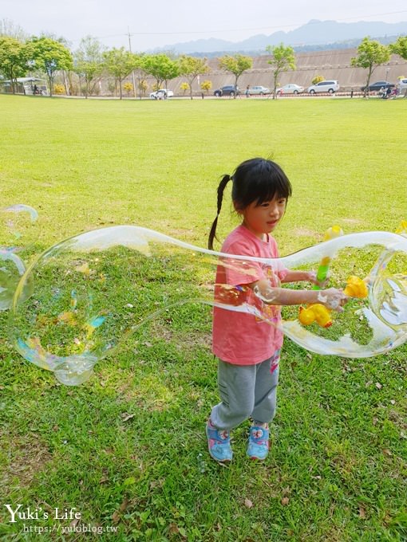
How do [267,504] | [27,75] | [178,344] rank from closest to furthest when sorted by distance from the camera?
[267,504], [178,344], [27,75]

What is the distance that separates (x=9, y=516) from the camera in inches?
79.7

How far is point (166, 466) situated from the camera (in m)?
2.26

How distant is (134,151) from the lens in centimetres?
1158

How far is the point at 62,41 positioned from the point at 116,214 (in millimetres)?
64465

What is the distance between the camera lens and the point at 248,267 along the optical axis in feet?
6.06

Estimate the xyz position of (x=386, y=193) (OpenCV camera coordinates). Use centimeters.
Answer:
(322, -137, 747)

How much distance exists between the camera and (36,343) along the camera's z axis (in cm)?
226

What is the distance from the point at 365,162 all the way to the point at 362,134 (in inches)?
212

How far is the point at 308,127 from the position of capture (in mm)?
17375

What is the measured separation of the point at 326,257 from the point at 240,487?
124 cm

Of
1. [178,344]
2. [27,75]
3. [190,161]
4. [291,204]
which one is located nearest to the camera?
[178,344]

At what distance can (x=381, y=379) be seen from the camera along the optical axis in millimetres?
2891

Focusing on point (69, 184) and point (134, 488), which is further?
point (69, 184)

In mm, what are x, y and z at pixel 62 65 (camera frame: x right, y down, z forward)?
(-15951, -23271, 48188)

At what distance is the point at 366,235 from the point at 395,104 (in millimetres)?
29849

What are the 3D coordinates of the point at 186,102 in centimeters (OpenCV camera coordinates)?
(-151, -1490, 3756)

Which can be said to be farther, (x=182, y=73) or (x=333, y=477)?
(x=182, y=73)

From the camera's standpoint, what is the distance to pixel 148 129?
17.0 metres

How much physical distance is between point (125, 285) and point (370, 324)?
6.60ft

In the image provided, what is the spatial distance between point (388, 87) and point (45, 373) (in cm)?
4581

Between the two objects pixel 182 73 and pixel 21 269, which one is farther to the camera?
pixel 182 73

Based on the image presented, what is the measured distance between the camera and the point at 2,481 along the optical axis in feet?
7.14
